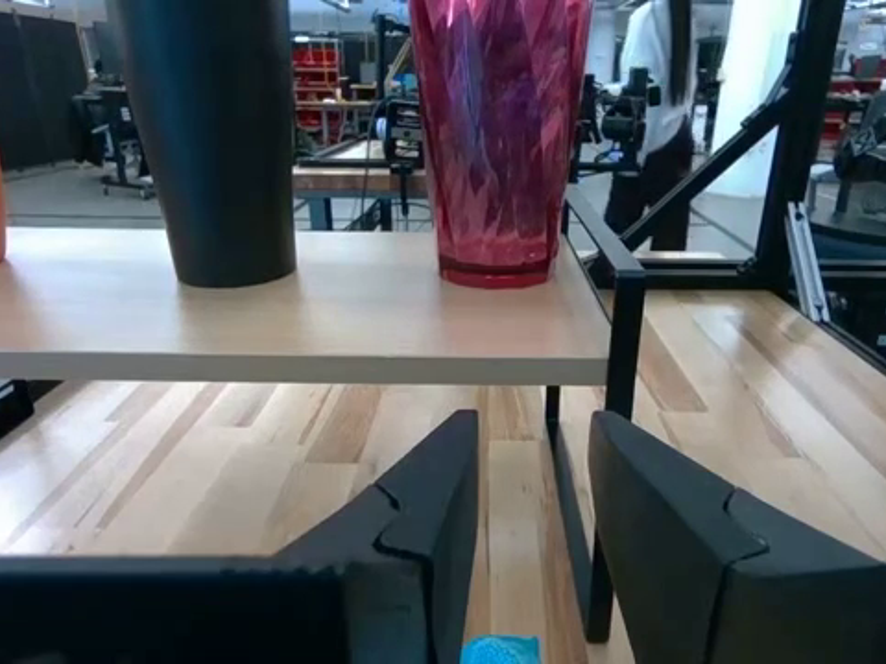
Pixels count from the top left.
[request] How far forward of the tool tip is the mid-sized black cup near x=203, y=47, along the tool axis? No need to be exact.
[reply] around 7 in
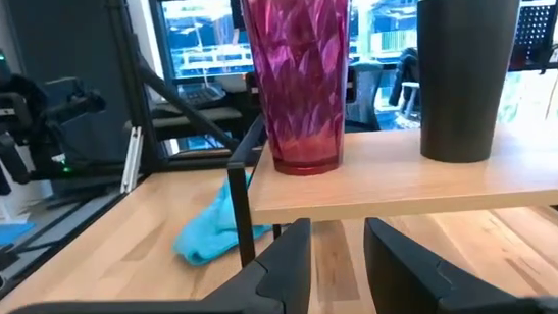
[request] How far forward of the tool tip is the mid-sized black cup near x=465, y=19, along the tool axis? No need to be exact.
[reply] around 6 in
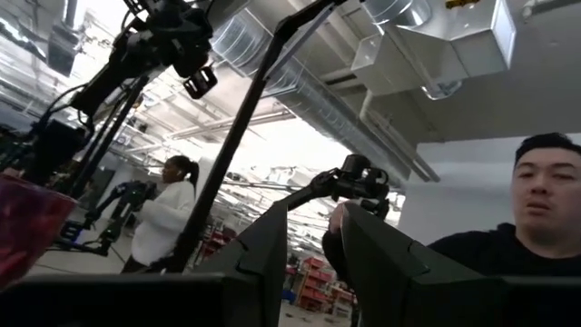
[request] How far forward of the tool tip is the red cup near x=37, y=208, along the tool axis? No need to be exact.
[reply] around 6 in
